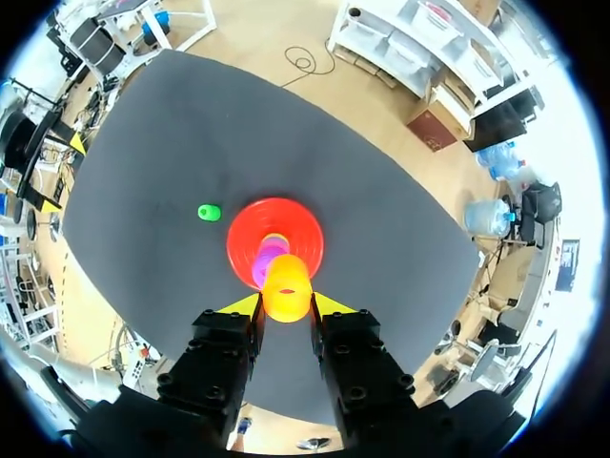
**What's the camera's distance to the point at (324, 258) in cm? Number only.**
37.3

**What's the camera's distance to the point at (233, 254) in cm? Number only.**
34.4

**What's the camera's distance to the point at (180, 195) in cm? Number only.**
35.5

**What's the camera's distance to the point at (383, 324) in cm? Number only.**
38.3

